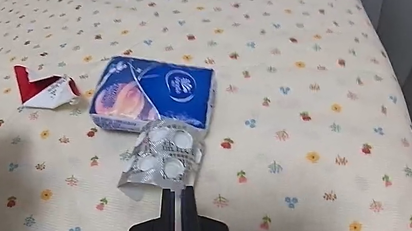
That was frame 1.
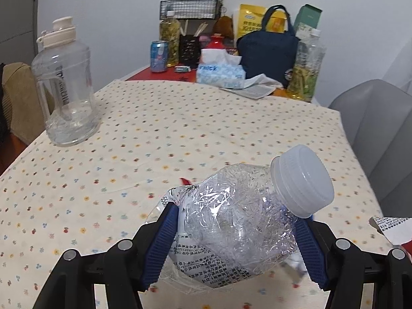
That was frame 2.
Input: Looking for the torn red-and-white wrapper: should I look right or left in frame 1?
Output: Left.
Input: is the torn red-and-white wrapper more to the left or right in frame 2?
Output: Right.
